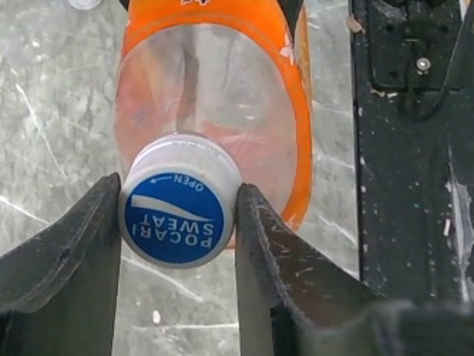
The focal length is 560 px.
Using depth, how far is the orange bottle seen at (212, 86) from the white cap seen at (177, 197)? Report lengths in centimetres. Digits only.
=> 4.7
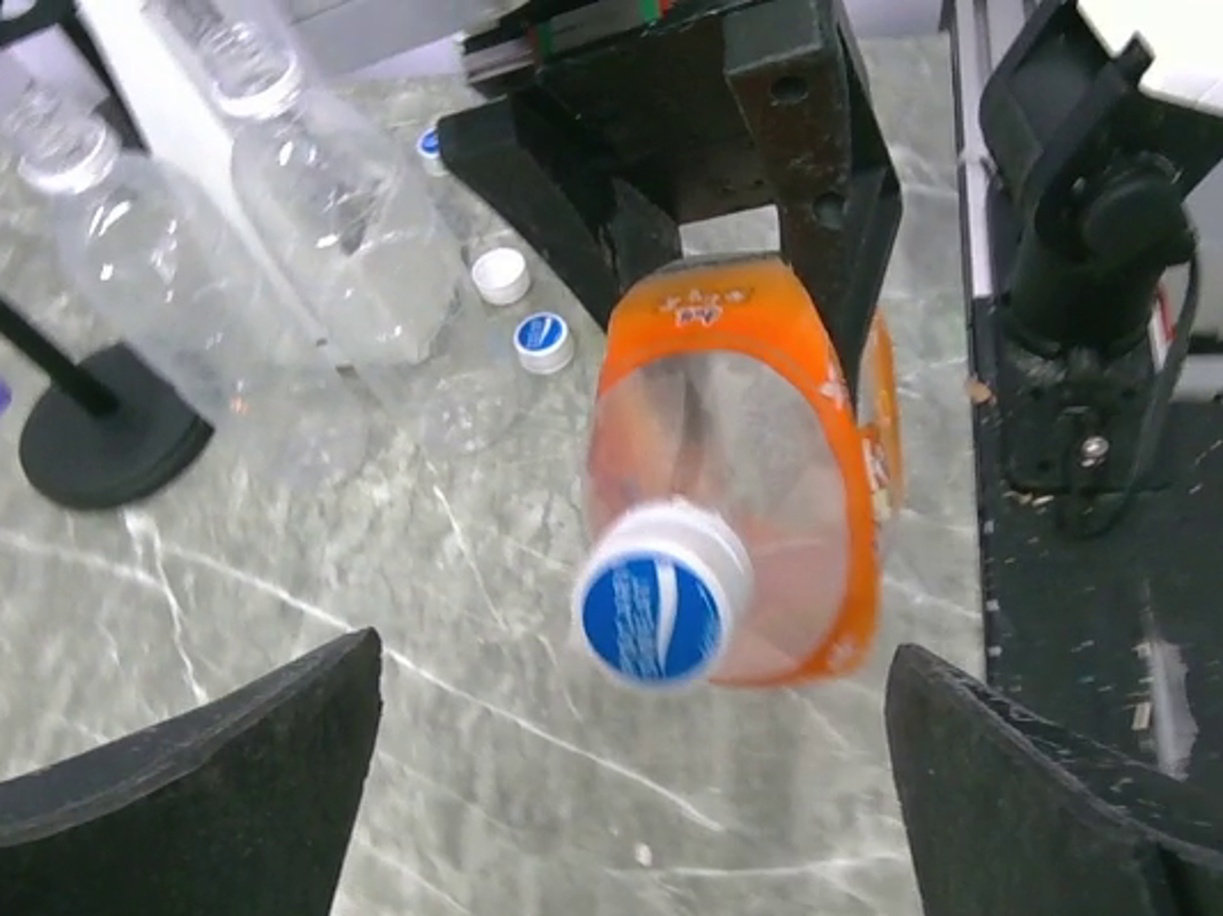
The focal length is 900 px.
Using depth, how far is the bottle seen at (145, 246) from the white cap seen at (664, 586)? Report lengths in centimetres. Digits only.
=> 28.8
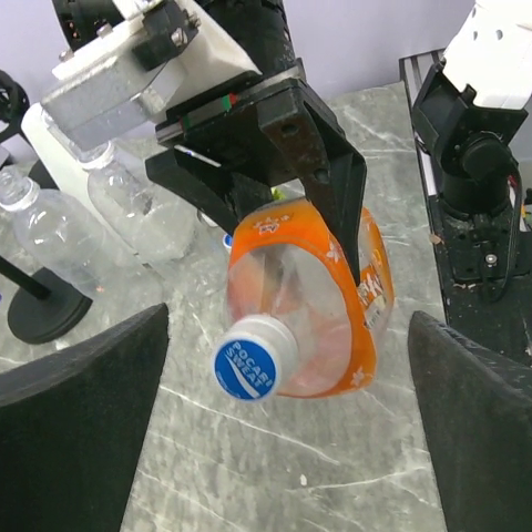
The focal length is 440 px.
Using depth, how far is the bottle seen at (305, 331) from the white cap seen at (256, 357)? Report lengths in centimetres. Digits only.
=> 4.4
